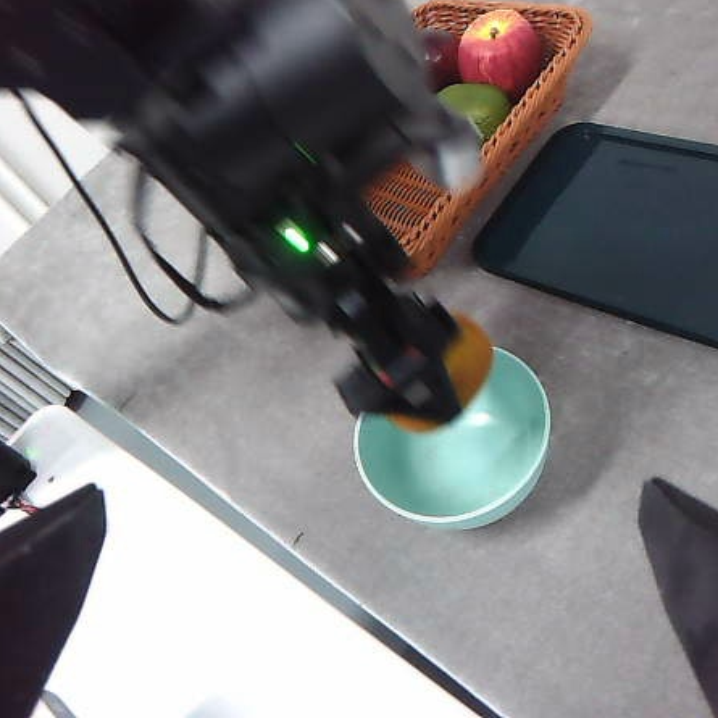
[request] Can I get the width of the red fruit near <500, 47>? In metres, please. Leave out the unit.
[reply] 0.070
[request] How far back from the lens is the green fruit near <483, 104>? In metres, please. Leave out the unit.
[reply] 0.587
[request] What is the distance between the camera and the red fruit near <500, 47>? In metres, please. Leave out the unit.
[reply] 0.591
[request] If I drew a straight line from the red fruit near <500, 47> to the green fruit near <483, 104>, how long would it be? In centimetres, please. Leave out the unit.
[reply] 4.9
